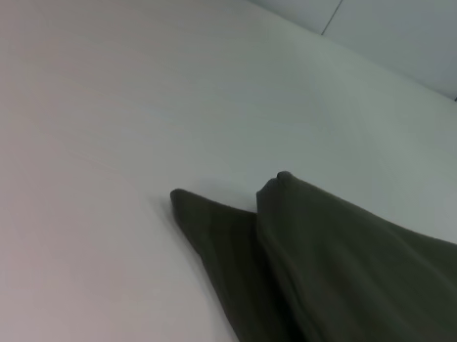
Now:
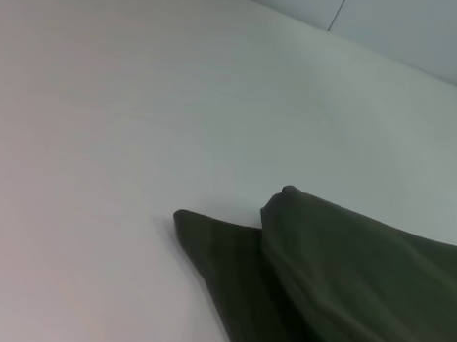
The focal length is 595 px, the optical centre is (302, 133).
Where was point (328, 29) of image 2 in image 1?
[321, 33]
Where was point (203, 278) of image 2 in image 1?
[198, 255]
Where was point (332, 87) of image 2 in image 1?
[325, 88]
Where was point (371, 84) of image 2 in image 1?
[363, 88]
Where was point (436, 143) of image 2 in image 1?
[425, 147]
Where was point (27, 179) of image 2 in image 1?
[29, 151]
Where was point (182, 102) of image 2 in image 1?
[179, 90]
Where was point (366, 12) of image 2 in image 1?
[360, 18]
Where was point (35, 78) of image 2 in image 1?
[36, 58]
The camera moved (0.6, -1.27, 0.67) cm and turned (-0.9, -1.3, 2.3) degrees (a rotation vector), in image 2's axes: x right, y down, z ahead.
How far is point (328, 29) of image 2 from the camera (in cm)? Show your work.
Same point in image 1: (321, 33)
Lens distortion: small
Without the rotation = (321, 33) rotated by (0.9, 1.3, -2.3) degrees = (330, 22)
Shift in y = 22 − 29 = -7 px, too small to triangulate
Depth ≈ 109.1 cm
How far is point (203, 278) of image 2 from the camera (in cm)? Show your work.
Same point in image 1: (198, 255)
Lens distortion: small
Without the rotation = (198, 255) rotated by (0.9, 1.3, -2.3) degrees = (217, 249)
Shift in y = 249 − 278 = -29 px
Pixels from centre = 249 − 133 = 116 px
Depth = (focal length × move down − pixels from centre × move ahead) ÷ shift = (595 × (-1.27) − 116 × 0.67) ÷ (-29) = (-755.65 − 77.72) ÷ (-29) = -833.37 ÷ (-29) = 28.7 cm
